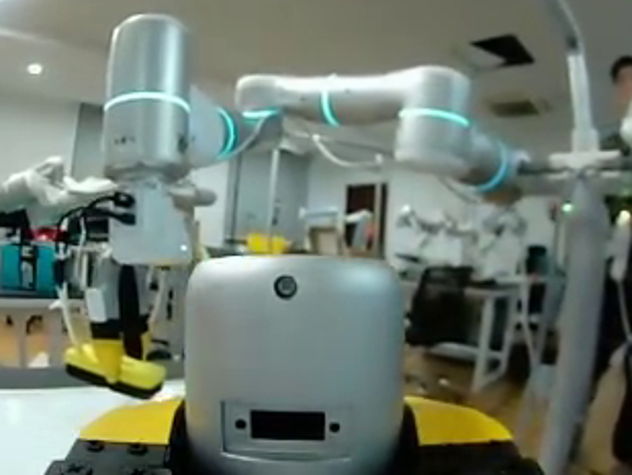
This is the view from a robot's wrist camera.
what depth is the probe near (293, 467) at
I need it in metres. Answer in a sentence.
The camera is 0.07 m from the probe near (293, 467).
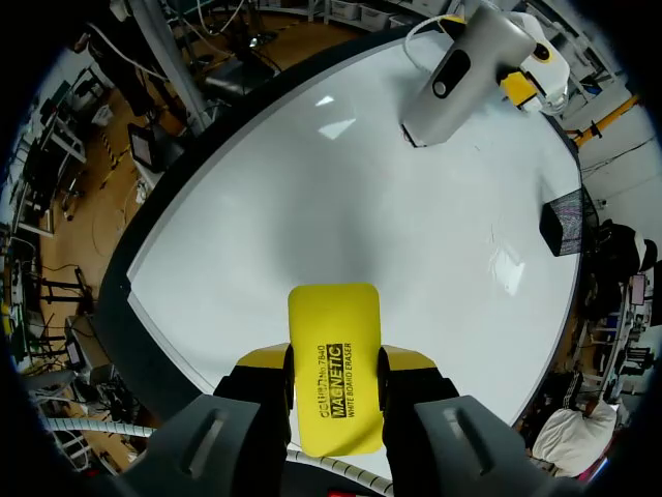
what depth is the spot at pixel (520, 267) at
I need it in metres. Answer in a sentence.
The camera is 0.22 m from the spot at pixel (520, 267).
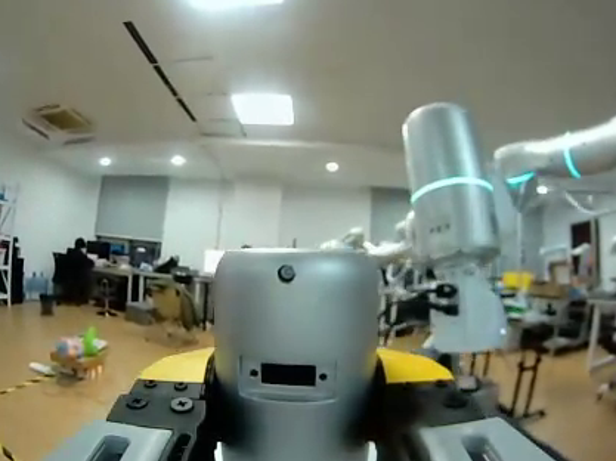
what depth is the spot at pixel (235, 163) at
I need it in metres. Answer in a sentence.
The camera is 4.48 m from the spot at pixel (235, 163).
